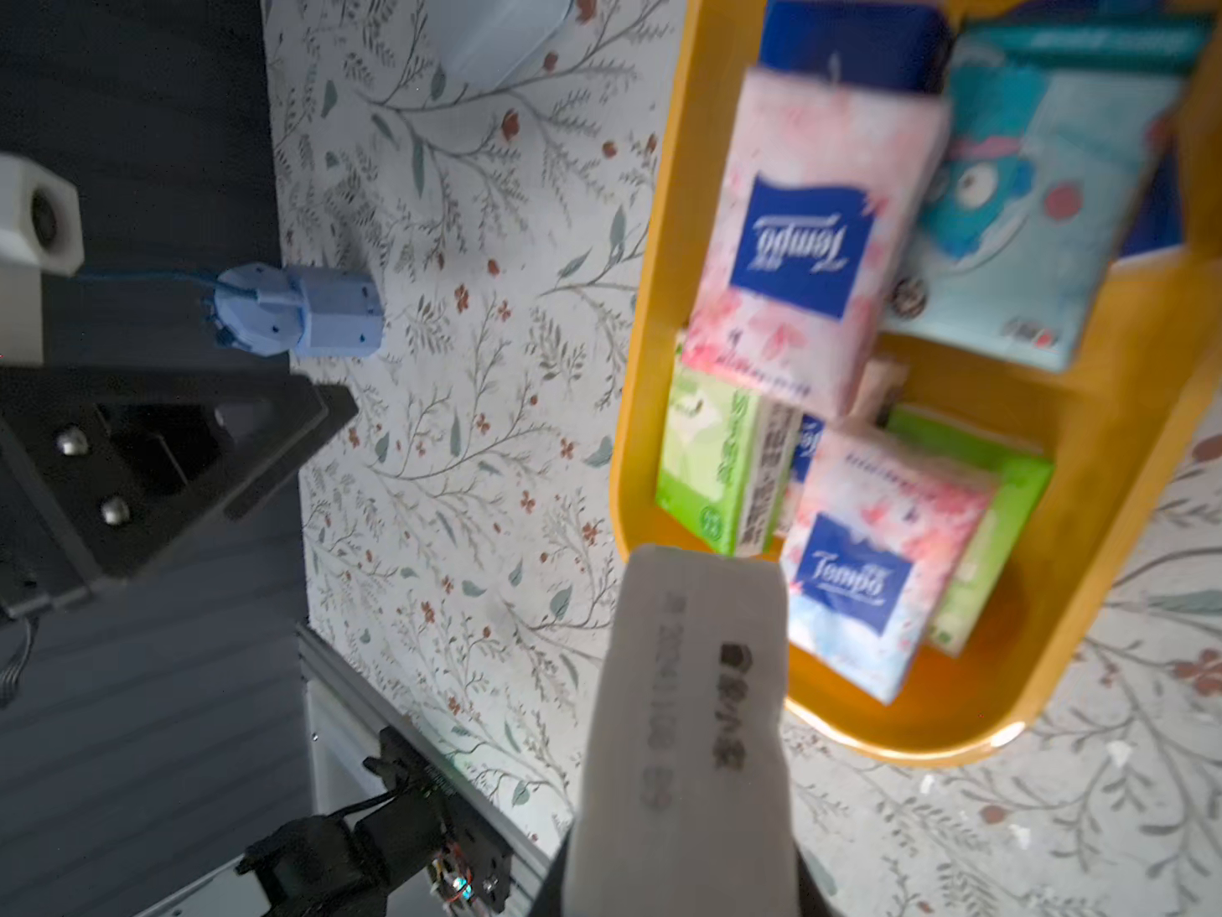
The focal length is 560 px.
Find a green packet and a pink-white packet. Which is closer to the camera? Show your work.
Green packet: at (728, 431), depth ~ 20.1 cm
Pink-white packet: at (835, 155), depth ~ 14.1 cm
Comparison: 14.1 < 20.1
Closer to the camera: pink-white packet
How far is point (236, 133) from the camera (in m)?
0.509
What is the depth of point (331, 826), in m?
0.456
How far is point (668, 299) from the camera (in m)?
0.212
